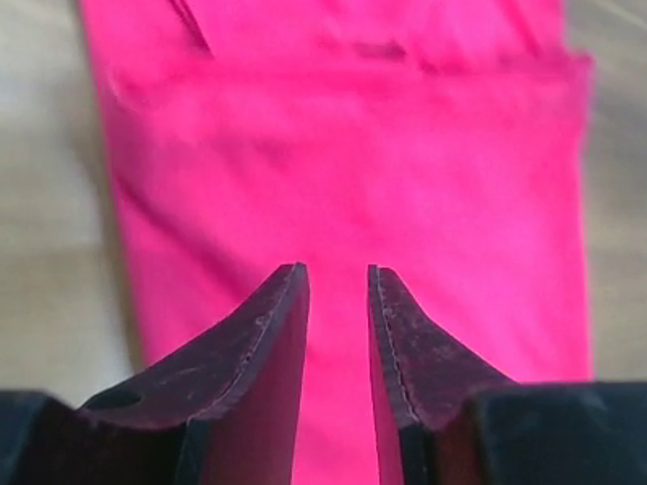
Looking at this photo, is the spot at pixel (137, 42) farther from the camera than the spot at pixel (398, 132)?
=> No
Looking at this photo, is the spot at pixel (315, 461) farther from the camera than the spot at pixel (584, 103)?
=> No
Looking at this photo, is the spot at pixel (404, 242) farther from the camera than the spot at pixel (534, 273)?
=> No
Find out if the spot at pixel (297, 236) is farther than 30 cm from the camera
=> No
